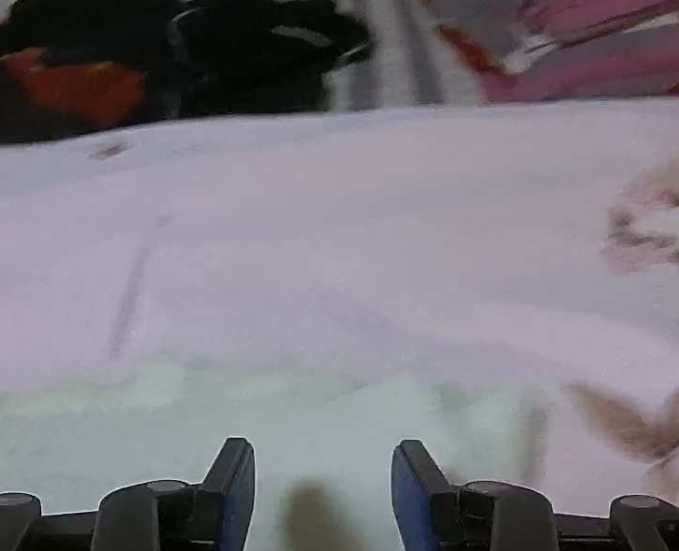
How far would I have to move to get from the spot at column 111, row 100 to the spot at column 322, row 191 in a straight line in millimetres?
810 mm
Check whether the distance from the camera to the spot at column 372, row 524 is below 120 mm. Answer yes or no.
no
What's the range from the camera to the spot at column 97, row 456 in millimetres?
217 mm
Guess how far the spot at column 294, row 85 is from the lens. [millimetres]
1088 mm
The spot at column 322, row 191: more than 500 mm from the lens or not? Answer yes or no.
no
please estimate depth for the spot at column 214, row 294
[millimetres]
285 mm
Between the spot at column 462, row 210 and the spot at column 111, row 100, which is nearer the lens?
the spot at column 462, row 210
